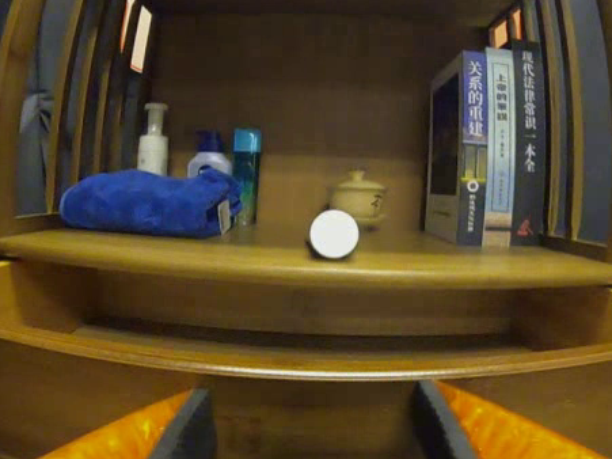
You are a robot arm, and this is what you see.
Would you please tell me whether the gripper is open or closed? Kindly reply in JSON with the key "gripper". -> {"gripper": "open"}
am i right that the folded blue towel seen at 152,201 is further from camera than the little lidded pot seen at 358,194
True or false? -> False
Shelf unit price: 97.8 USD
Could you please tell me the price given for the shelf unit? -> 97.8 USD
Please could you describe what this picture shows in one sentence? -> A gripper with orange and dark fingers faces a wooden shelf where a blue towel, several bottles, a small lidded pot, a round white item and three upright books are arranged.
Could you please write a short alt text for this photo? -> A wooden shelf holding a blue towel, bottles, a small lidded pot, a round white object and some books.
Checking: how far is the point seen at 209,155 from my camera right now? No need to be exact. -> Roughly 64 centimeters
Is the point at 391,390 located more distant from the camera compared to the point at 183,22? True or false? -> False
